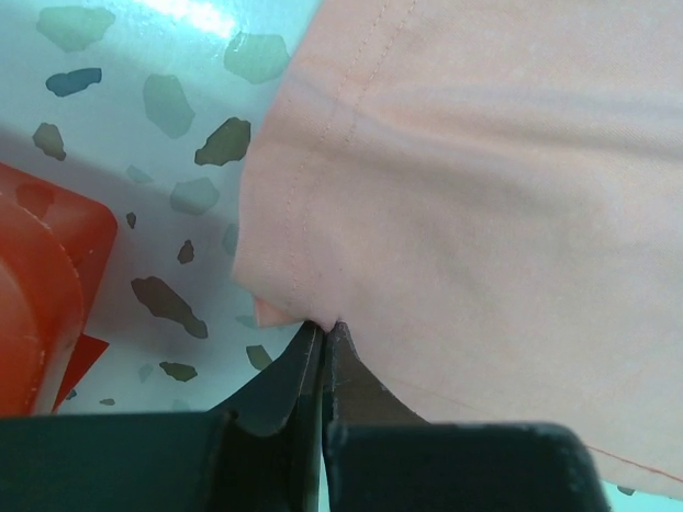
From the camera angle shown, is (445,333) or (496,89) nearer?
(496,89)

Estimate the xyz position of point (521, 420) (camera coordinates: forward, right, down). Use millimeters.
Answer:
(177, 76, 70)

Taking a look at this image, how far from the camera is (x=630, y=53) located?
136mm

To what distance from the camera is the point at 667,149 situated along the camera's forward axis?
14.7 cm

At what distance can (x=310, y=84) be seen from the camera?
0.13m

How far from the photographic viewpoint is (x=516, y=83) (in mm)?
136

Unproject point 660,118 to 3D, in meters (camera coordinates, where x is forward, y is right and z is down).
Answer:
(0.142, 0.109, -0.047)

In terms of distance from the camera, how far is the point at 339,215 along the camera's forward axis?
0.15m

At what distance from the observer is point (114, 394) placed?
15.9 cm

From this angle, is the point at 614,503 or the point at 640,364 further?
the point at 614,503

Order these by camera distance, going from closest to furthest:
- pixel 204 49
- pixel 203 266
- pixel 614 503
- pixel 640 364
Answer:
1. pixel 204 49
2. pixel 203 266
3. pixel 640 364
4. pixel 614 503

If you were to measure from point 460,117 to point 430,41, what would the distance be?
0.99 inches

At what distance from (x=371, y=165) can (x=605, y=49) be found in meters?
0.08

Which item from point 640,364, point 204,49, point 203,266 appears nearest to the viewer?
point 204,49

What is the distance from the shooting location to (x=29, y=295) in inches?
2.62

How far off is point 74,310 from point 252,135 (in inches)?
3.10

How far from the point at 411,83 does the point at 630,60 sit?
0.07 meters

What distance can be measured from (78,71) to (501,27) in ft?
0.42

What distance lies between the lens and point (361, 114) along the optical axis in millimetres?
135

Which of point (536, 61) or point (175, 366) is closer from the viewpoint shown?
point (536, 61)

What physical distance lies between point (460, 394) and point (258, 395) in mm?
112

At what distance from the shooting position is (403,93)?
0.14 metres

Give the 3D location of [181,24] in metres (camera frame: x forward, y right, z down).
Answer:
(0.125, -0.046, -0.067)
